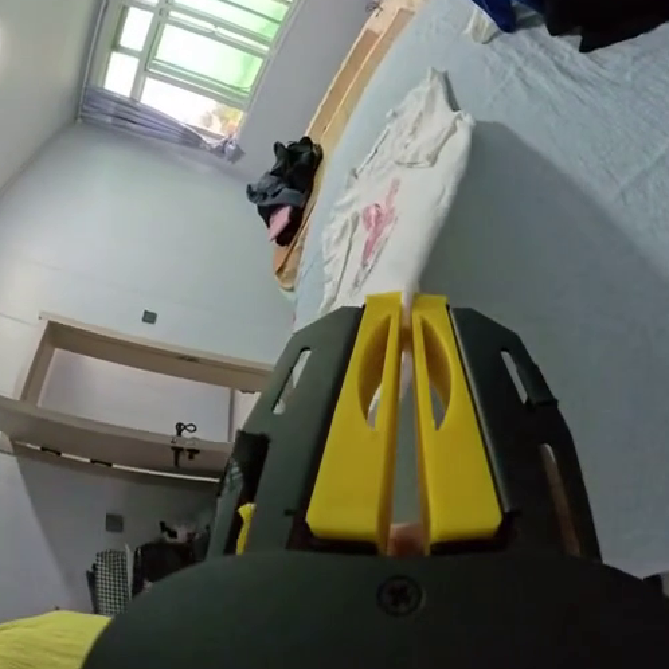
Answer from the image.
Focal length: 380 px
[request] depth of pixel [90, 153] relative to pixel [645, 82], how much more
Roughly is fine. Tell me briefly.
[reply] Just about 3232 mm.
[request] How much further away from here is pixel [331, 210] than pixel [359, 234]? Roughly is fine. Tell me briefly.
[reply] Around 247 mm deeper.
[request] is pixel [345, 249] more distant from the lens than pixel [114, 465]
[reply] no
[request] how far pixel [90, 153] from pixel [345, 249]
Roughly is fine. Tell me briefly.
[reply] The distance is about 4182 mm.
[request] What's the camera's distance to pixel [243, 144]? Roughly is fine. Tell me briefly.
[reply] Somewhere near 4176 mm.
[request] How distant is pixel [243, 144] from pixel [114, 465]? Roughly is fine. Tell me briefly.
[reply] I'd say 3684 mm.
